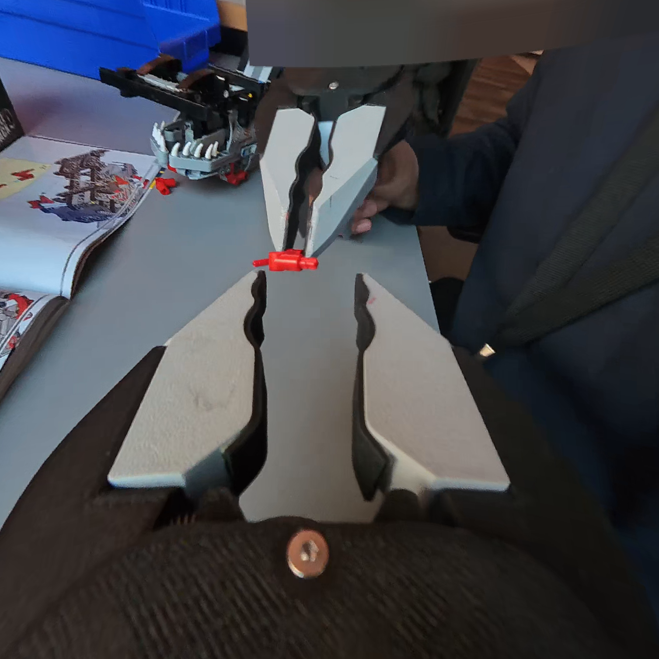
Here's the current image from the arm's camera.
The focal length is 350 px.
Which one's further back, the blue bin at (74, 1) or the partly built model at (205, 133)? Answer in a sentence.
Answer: When the blue bin at (74, 1) and the partly built model at (205, 133) are compared by camera distance, the farther is the blue bin.
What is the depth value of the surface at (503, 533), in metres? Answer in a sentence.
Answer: The camera is separated from the surface at (503, 533) by 0.059 metres.
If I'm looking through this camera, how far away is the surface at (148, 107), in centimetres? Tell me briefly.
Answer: The surface at (148, 107) sits 38.4 centimetres from the camera.
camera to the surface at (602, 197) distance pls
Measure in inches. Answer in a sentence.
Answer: The distance from the camera to the surface at (602, 197) is 7.1 inches.
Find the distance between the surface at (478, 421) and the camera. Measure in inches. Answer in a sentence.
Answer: Along the camera's viewing axis, the surface at (478, 421) is 3.0 inches out.
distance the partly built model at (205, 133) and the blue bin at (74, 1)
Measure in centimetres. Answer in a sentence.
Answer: The partly built model at (205, 133) and the blue bin at (74, 1) sit about 26.3 centimetres from each other.
